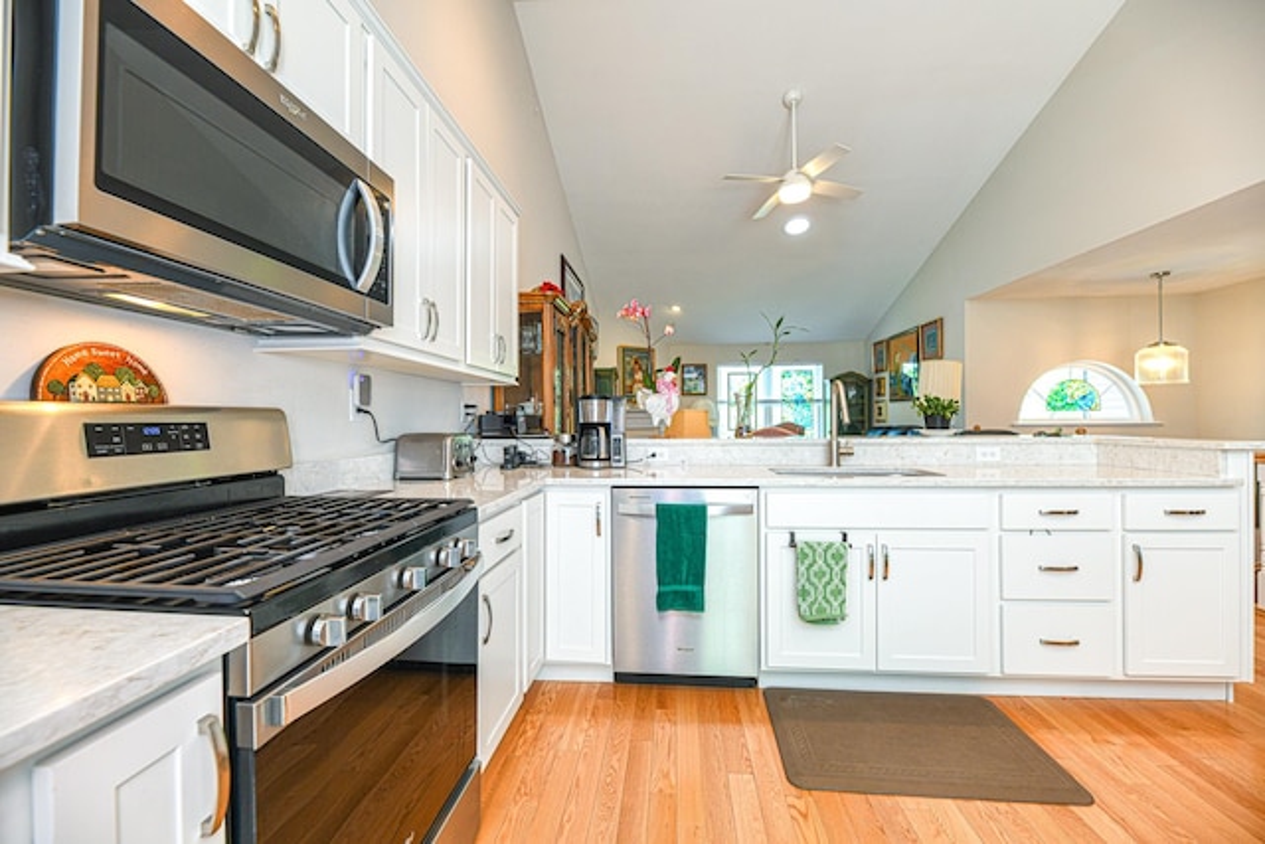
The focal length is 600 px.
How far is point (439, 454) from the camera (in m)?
2.172
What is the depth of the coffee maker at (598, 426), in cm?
295.5
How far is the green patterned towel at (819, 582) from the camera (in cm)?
237.3
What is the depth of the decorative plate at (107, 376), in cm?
108.4
